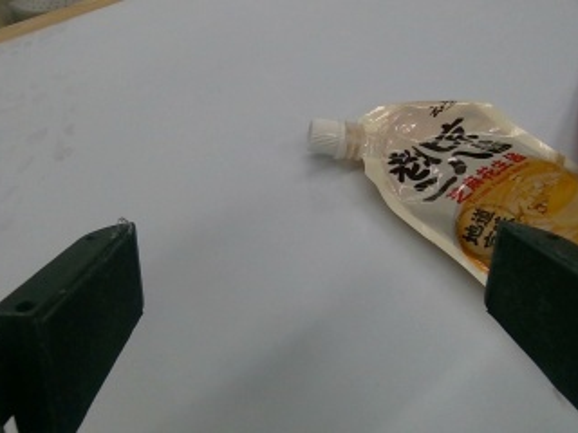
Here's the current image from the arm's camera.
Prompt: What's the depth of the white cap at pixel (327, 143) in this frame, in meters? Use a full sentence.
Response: From where the picture was taken, the white cap at pixel (327, 143) is about 0.197 meters away.

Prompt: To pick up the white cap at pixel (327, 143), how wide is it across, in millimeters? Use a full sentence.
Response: The estimated width of the white cap at pixel (327, 143) is 18 millimeters.

